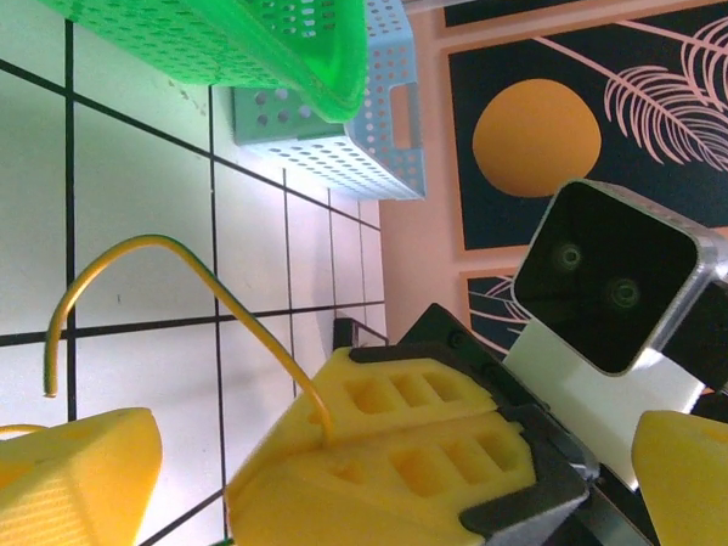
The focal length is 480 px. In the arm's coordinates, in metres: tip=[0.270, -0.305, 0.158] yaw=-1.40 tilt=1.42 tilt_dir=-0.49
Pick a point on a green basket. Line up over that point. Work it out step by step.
Green basket: pixel (227, 23)
Spot straight below the gripper: (393, 432)
Error right in the image: about -0.009 m
Error up in the image: about 0.117 m
Image right, in the arm's axes = (cos(yaw), sin(yaw)) = (cos(-1.40), sin(-1.40)) = (0.170, -0.985)
Image up, in the arm's axes = (-sin(yaw), cos(yaw)) = (0.985, 0.170)
Move = error right * image right + error up * image up = -0.009 * (0.170, -0.985) + 0.117 * (0.985, 0.170) = (0.114, 0.029) m
Target = tip + move = (0.270, -0.305) + (0.114, 0.029) = (0.384, -0.276) m
Distance to move = sqrt(0.114^2 + 0.029^2) = 0.118 m
Lined up before moving (within 0.02 m)? 0.118 >= 0.02, so no
